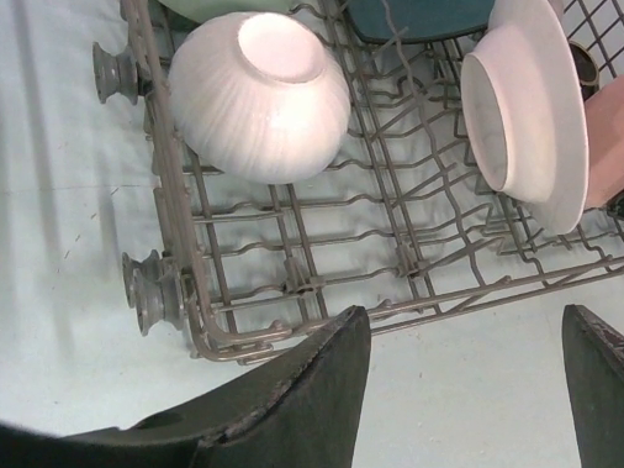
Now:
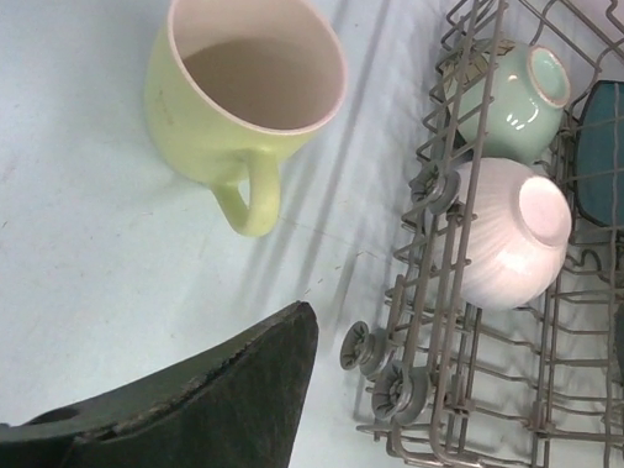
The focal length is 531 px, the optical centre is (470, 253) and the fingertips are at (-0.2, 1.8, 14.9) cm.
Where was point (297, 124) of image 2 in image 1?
out of view
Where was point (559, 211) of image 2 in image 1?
[301, 42]
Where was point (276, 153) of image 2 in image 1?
out of view
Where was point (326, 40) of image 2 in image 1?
out of view
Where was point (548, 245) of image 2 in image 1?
[302, 83]
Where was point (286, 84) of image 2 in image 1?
out of view
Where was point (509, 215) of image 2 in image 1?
[240, 71]
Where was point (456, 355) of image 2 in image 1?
[280, 241]
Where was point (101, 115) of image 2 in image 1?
out of view
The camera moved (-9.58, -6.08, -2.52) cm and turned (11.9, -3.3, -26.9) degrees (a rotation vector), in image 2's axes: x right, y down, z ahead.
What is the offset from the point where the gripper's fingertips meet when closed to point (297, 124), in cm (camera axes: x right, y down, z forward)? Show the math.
In image 1: out of view, so can't triangulate
Estimated depth ~ 27.7 cm
Right of the camera = (x - centre x) * depth / focal length = (297 - 470) * 27.7 / 531 = -9.0 cm
Down from the camera = (y - centre y) * depth / focal length = (124 - 253) * 27.7 / 531 = -6.7 cm
From the fingertips = (right, down, depth) - fingertips = (-9.0, -6.7, 27.7) - (-0.2, 1.8, 14.9) = (-8.8, -8.5, 12.8) cm
Between the fingers? no
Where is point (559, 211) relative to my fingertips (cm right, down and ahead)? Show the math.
In image 1: (301, 42)
Lens distortion: small
With the camera's turn undone = (301, 42) rotated by (-11.9, 3.3, 26.9) degrees = (423, 118)
Disparity in x = 423 - 559 = -136 px
Pixels from centre = 423 - 470 = -47 px
Depth = (focal length * move right - pixels from centre * move ahead) / disparity = (531 * (-9.58) - (-47) * (-2.52)) / (-136) = (-5086.98 - 118.44) / (-136) = -5205.42 / (-136) = 38.3 cm
Right of the camera = (x - centre x) * depth / focal length = (559 - 470) * 38.3 / 531 = 6.4 cm
Down from the camera = (y - centre y) * depth / focal length = (211 - 253) * 38.3 / 531 = -3.0 cm
From the fingertips = (right, down, depth) - fingertips = (6.4, -3.0, 38.3) - (-0.2, 1.8, 14.9) = (6.6, -4.8, 23.4) cm
Between the fingers? no
